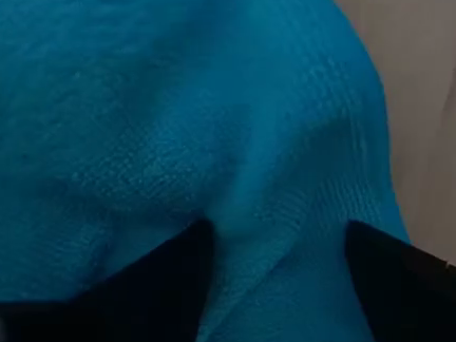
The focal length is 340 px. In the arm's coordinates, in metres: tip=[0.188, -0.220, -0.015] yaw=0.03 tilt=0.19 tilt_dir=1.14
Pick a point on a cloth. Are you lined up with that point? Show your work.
Cloth: at (130, 111)
Where the gripper would land: (283, 239)
Offset right in the picture: about -0.044 m
Offset up in the picture: about 0.040 m
Picture right, in the arm's axes = (cos(yaw), sin(yaw)) = (cos(0.03), sin(0.03)) = (1.000, 0.030)
Picture up, in the arm's axes = (-sin(yaw), cos(yaw)) = (-0.030, 1.000)
Move = offset right * picture right + offset up * picture up = -0.044 * (1.000, 0.030) + 0.040 * (-0.030, 1.000) = (-0.045, 0.039) m
Target = tip + move = (0.188, -0.220) + (-0.045, 0.039) = (0.143, -0.181) m
Distance to move = sqrt((-0.045)^2 + 0.039^2) = 0.060 m
Lined up (within 0.02 m)? 0.060 >= 0.02, so no
